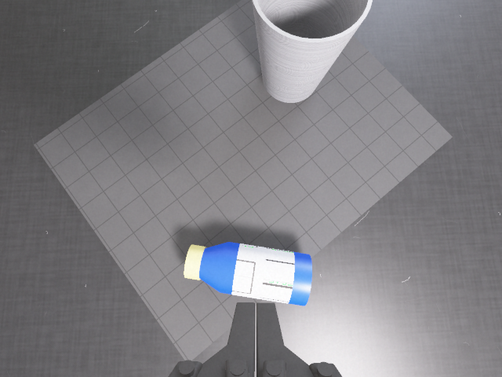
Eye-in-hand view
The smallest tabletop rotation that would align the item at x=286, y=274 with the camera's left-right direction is 9°.
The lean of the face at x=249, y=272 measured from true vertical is 87°.
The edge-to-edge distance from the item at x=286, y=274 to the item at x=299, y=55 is 0.154 metres.
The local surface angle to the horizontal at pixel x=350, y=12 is 83°.
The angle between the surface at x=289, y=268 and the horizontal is 24°.
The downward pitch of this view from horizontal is 80°.
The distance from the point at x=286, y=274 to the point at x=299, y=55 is 0.174 metres.
